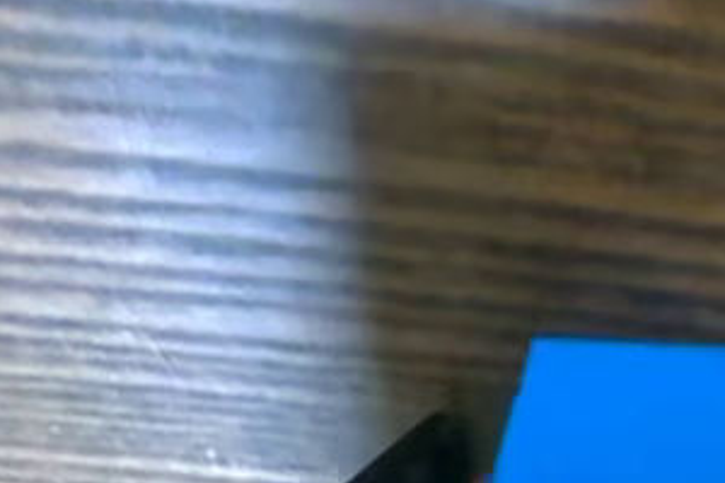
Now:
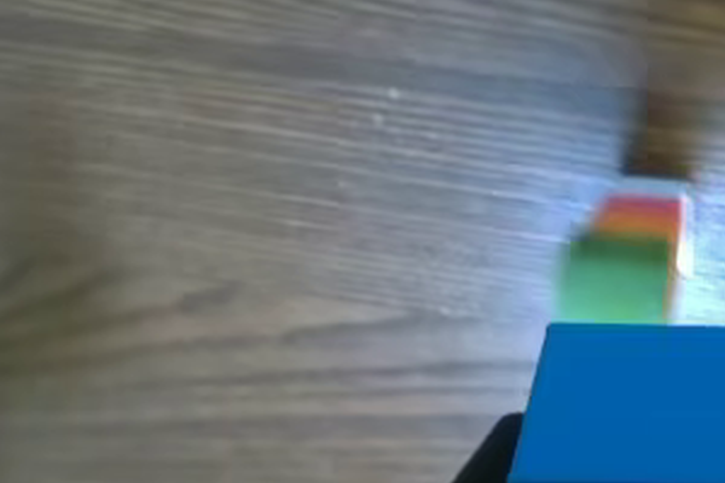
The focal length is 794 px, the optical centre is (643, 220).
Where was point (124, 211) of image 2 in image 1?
out of view
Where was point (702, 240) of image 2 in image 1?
out of view
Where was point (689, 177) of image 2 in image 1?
out of view
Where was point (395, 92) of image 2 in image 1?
out of view
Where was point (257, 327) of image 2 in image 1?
out of view
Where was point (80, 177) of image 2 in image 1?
out of view
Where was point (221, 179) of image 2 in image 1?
out of view
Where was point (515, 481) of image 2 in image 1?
on the gripper
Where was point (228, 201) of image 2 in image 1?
out of view
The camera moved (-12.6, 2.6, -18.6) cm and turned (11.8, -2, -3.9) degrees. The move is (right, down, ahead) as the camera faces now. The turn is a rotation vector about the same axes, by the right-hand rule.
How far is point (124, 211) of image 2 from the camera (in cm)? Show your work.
In image 1: out of view, so can't triangulate
Depth ≈ 29.4 cm
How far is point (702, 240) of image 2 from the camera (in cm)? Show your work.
In image 1: out of view, so can't triangulate
Depth ≈ 28.0 cm
